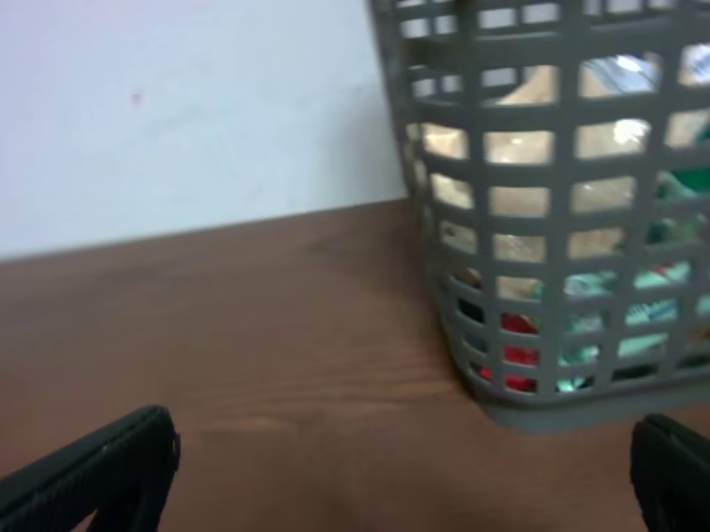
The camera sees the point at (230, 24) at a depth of 52.2 cm.
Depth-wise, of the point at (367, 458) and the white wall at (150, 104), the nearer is the point at (367, 458).
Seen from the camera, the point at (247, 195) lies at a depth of 62.4 cm.
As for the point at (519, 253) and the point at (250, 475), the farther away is the point at (250, 475).
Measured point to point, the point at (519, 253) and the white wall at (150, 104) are 50.1 cm apart.
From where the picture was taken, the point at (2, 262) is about 62.9 cm away.
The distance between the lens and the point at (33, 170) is 59.8 cm.
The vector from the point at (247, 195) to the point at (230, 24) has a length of 19.6 cm.
